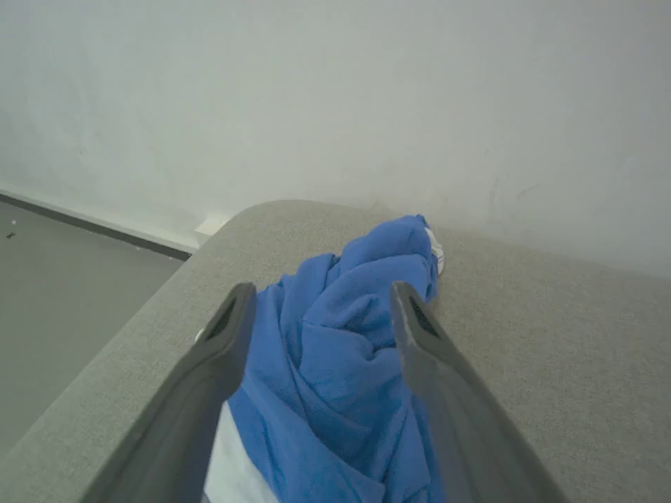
I want to know how far the blue shorts at (337, 390) is from the camera.

17.8 cm

Who is nearer to the camera, point (456, 258) or point (439, 116)?

Point (456, 258)

Range to point (605, 247)?

43.8 cm

Depth of point (660, 162) from the viewer?

35.3 cm

What distance is there between the blue shorts at (337, 390) and point (354, 310)?

4.8 cm

How far into the scene is point (458, 31), counting from the camera?

34.8 cm

